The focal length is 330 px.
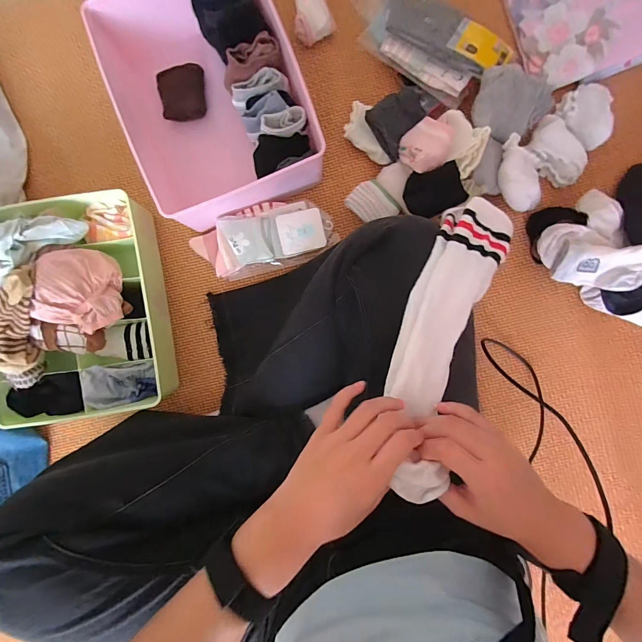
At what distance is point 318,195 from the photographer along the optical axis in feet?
1.736

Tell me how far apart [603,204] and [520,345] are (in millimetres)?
220

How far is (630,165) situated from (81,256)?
83.2cm

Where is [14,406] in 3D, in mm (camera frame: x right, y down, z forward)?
(-448, 125, 477)

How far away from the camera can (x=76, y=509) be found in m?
0.356

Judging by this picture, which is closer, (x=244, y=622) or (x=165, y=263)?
(x=244, y=622)

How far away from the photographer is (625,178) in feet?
1.620

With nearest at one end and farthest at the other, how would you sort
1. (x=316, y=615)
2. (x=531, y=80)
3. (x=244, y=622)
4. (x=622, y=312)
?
(x=244, y=622)
(x=316, y=615)
(x=531, y=80)
(x=622, y=312)

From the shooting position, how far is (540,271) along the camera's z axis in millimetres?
512

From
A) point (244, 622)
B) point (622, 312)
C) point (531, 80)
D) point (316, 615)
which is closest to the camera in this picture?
point (244, 622)

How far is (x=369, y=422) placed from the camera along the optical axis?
25.7cm

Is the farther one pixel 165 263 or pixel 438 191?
pixel 165 263

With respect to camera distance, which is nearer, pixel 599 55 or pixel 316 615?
pixel 316 615

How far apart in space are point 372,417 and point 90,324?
401 mm

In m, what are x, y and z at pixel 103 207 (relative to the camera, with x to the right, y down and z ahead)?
(-0.329, -0.171, 0.495)

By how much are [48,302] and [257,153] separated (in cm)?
34.3

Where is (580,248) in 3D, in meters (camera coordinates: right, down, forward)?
(0.346, -0.097, 0.435)

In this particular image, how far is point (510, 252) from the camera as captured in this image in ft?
1.715

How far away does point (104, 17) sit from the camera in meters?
0.453

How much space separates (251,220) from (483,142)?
34.3 cm

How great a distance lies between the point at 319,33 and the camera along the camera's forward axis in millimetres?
495

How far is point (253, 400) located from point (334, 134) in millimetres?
432

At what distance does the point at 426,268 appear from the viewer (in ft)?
1.101
